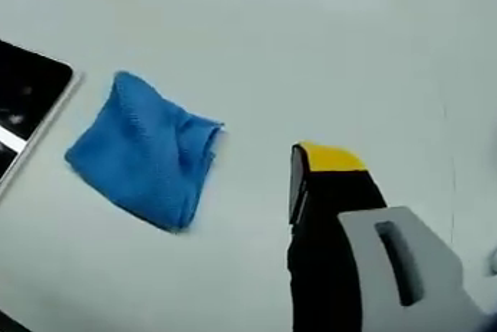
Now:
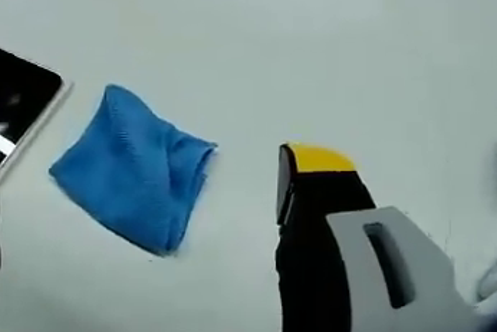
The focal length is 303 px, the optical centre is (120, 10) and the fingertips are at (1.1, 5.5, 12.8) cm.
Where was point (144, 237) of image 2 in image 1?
[156, 215]
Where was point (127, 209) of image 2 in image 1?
[139, 189]
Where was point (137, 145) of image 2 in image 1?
[147, 127]
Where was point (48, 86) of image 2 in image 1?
[60, 78]
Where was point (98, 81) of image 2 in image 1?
[108, 69]
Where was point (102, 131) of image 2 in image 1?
[113, 116]
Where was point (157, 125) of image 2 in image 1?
[166, 107]
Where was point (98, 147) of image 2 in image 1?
[110, 131]
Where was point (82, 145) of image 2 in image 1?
[95, 130]
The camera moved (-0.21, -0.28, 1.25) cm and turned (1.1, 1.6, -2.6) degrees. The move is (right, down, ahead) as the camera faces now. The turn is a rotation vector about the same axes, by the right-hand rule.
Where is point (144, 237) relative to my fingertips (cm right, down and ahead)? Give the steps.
In image 1: (156, 215)
Lens distortion: too large to triangulate
Depth by eye: about 14.8 cm
Right of the camera: about 1.5 cm
Down from the camera: about 14.1 cm
Offset = (right, down, depth) - fingertips = (1.5, 14.1, 14.8) - (1.1, 5.5, 12.8) = (0.4, 8.6, 2.0) cm
If I closed now, would that point be between the fingertips? no
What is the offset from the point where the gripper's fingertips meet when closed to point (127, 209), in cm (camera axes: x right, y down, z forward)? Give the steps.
In image 1: (139, 189)
Lens distortion: too large to triangulate
Depth by eye: about 16.0 cm
Right of the camera: about 0.4 cm
Down from the camera: about 12.4 cm
Offset = (right, down, depth) - fingertips = (0.4, 12.4, 16.0) - (1.1, 5.5, 12.8) = (-0.7, 6.9, 3.2) cm
If I closed now, would that point be between the fingertips? no
